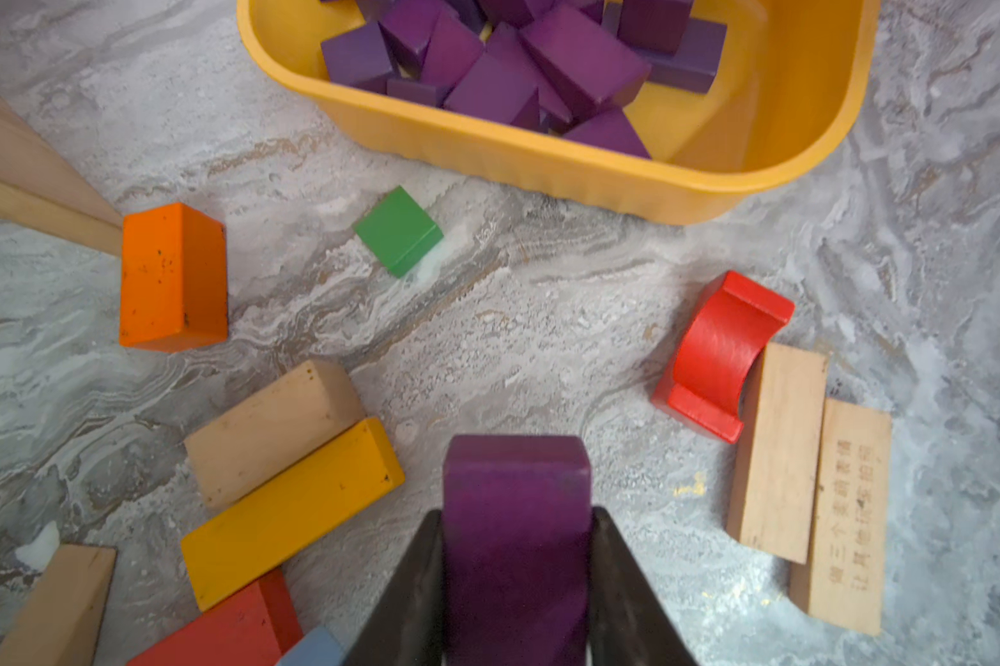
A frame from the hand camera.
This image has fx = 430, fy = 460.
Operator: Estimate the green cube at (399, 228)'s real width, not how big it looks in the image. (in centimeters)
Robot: 3.0cm
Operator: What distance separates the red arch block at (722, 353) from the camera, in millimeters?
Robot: 176mm
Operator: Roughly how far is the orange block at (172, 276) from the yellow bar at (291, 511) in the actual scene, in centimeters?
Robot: 11.0cm
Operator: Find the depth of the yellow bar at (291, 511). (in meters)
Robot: 0.179m
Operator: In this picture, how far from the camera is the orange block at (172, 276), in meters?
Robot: 0.192m
